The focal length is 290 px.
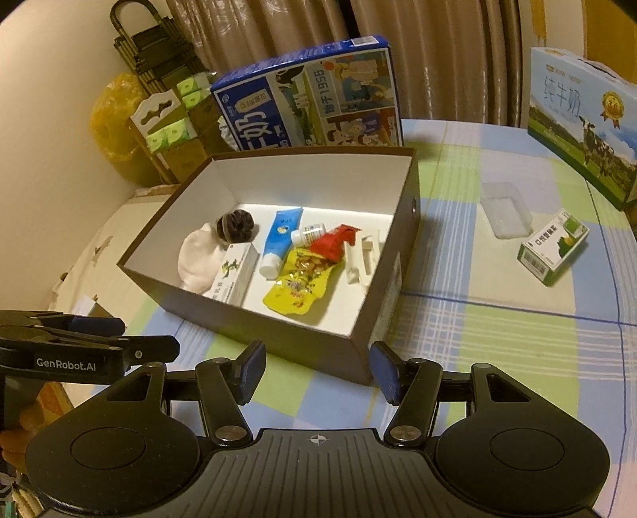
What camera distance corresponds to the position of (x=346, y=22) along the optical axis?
3.500ft

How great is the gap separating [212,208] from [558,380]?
556 mm

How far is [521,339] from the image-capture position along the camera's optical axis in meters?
0.26

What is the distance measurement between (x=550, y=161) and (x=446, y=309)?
1.302 ft

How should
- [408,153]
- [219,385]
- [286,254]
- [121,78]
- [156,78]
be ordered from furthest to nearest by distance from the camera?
[156,78] → [121,78] → [286,254] → [408,153] → [219,385]

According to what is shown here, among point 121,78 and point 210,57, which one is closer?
point 121,78

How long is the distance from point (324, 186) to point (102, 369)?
1.218ft

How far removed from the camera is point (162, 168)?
1284mm

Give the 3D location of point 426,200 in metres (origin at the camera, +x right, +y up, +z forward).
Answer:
(0.165, 0.113, 0.422)

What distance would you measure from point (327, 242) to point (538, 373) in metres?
0.30

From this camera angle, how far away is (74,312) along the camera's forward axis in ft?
2.20

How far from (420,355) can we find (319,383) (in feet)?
0.36

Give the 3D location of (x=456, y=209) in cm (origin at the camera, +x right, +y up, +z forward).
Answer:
(20.2, 9.5, 39.4)

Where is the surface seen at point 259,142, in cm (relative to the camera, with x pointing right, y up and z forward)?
(-9.8, 22.4, 46.2)

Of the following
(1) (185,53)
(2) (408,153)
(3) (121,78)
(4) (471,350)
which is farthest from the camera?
(1) (185,53)

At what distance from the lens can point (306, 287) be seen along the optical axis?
1.192ft

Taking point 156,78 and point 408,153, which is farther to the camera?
point 156,78

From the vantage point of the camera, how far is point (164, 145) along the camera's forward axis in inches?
41.83

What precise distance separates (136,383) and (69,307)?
1.45 metres

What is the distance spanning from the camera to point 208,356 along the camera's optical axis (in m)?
0.35

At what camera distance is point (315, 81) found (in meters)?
0.37

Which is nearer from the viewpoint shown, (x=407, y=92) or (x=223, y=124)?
(x=223, y=124)

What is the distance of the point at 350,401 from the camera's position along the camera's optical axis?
278 mm
